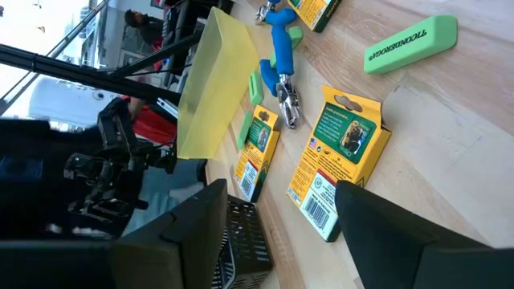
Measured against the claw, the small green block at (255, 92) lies left.
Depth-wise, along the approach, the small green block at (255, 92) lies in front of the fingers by 28.6cm.
